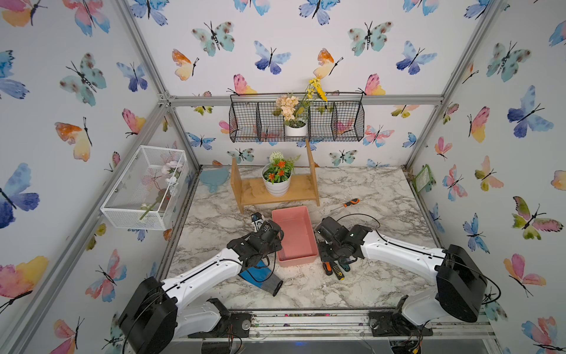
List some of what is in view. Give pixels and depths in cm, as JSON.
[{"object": "wooden desktop shelf", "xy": [249, 191], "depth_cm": 103.5}, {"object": "white pot orange flowers", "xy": [277, 174], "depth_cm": 90.1}, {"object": "artificial white flower stem", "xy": [170, 169], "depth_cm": 78.2}]
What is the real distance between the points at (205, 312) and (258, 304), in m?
0.25
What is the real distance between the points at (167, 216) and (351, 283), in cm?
69.3
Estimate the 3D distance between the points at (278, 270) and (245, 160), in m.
0.64
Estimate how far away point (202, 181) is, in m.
1.16
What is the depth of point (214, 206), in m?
1.07
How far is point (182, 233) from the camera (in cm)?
98.3
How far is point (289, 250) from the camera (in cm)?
92.5
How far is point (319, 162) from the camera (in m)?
1.25
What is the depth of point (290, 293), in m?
0.82
